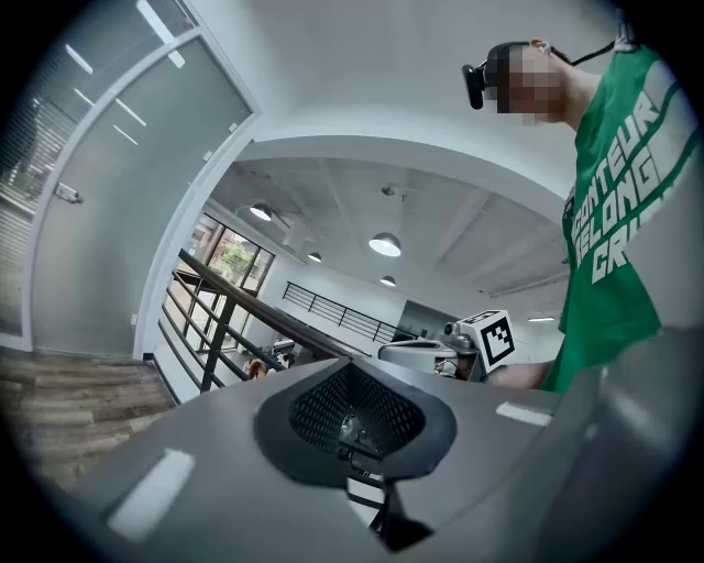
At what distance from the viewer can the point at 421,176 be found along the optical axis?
2.480 m

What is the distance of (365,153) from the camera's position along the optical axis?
3.304 feet

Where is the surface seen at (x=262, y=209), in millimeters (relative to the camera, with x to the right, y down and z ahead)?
(-1885, -1451, 3113)

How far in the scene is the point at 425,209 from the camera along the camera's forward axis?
3.189 meters

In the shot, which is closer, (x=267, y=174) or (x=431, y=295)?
(x=267, y=174)

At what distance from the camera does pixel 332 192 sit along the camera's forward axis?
3488 mm

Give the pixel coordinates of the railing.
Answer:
(254,295)

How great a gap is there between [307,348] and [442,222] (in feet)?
12.415

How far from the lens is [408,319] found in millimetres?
5909

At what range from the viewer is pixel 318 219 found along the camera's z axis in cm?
508.1

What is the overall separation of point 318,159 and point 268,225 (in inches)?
116.74

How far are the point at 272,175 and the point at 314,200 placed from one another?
1230 mm

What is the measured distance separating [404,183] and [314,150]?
219.6cm

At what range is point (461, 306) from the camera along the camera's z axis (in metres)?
5.387

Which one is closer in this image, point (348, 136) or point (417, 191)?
point (348, 136)

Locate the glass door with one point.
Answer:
(122, 209)

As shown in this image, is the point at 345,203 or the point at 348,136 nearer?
the point at 348,136

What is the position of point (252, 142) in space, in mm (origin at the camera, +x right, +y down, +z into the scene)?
(-918, -1258, 1141)

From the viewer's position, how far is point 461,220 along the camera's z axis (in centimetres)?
302.6
